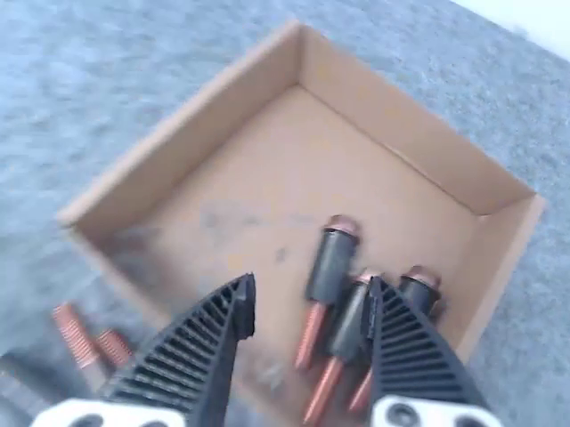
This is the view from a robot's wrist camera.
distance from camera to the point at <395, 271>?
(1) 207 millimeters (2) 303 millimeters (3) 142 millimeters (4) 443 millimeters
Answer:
(1)
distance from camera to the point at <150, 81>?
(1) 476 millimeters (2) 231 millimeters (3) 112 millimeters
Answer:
(2)
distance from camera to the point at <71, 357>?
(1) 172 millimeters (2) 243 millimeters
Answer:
(1)
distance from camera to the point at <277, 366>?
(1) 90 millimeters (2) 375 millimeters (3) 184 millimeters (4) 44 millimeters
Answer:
(3)
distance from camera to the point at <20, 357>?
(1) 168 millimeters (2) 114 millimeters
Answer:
(1)
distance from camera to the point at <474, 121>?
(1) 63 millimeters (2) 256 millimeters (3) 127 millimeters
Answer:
(2)
